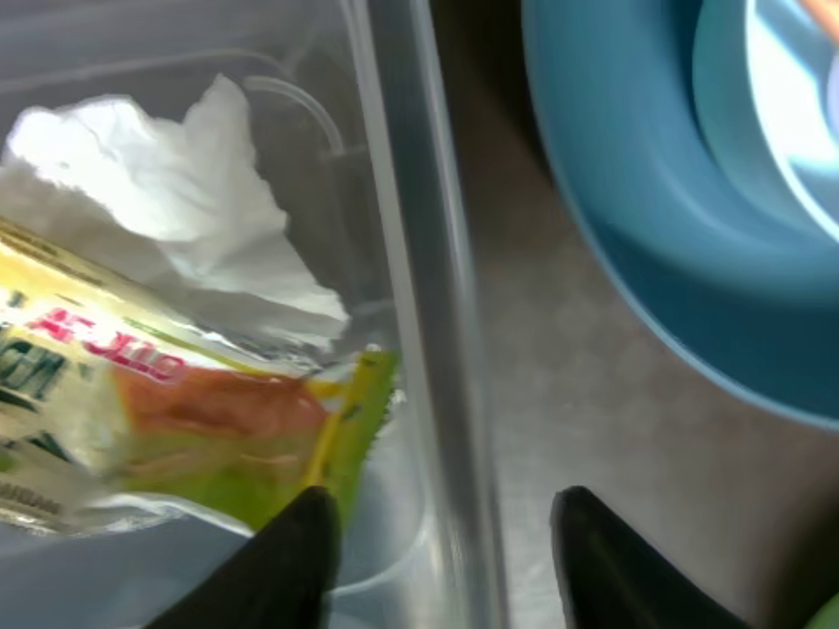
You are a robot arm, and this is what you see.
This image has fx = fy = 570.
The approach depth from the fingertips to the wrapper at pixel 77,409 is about 0.02 m.
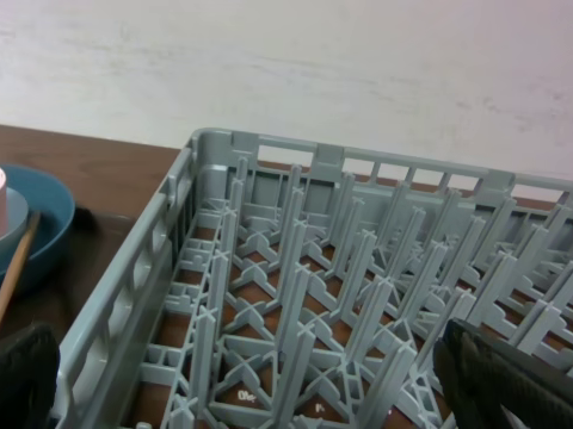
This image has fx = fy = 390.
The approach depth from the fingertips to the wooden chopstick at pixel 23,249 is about 0.17 m.
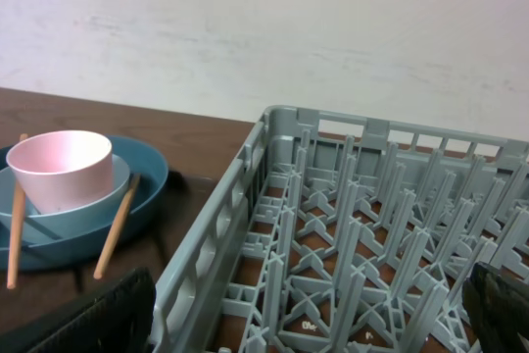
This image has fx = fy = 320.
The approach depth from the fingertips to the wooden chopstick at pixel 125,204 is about 0.17 m.
